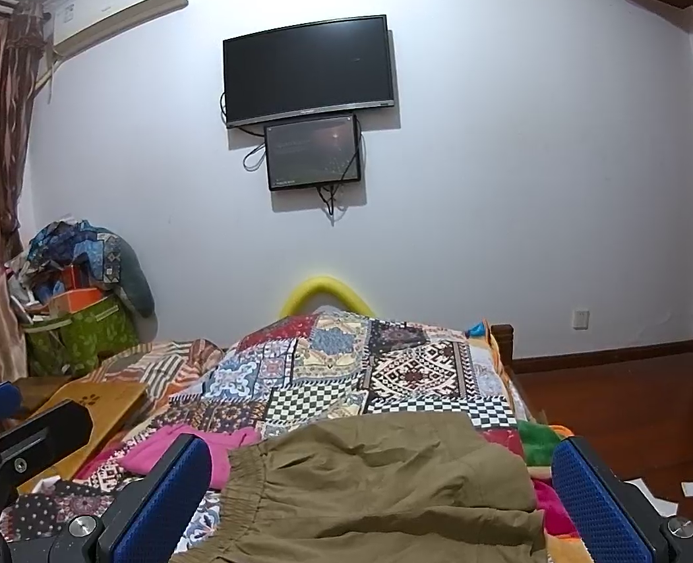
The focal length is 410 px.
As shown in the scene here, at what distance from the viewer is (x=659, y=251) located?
1657 millimetres

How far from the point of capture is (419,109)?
164.1 cm

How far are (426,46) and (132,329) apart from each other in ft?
6.427

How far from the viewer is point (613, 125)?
1.547m

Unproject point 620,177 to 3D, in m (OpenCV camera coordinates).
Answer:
(1.296, -0.544, 1.603)

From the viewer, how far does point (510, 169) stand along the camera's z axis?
1.662 meters

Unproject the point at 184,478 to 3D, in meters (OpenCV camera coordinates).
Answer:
(-0.044, 0.050, 0.092)

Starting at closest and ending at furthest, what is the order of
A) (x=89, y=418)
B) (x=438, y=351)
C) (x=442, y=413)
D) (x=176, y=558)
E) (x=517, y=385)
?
(x=89, y=418) < (x=176, y=558) < (x=442, y=413) < (x=438, y=351) < (x=517, y=385)

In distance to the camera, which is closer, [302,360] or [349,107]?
[302,360]

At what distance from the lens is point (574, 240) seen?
170.3cm

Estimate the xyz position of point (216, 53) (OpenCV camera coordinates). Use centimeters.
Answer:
(-62.5, -108.8, 164.9)

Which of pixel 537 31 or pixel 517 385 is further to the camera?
pixel 537 31

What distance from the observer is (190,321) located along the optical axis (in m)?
1.945

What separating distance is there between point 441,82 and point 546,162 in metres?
0.589

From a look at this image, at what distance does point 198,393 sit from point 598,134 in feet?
6.329

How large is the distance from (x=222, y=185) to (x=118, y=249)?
23.13 inches

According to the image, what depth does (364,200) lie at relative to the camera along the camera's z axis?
1755 mm

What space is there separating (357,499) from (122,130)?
2056mm

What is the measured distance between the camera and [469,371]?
0.776 m

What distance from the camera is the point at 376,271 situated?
1822 mm

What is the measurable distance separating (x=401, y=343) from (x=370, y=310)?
935mm

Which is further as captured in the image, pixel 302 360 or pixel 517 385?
pixel 517 385

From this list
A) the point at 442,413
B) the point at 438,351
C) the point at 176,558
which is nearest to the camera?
the point at 176,558
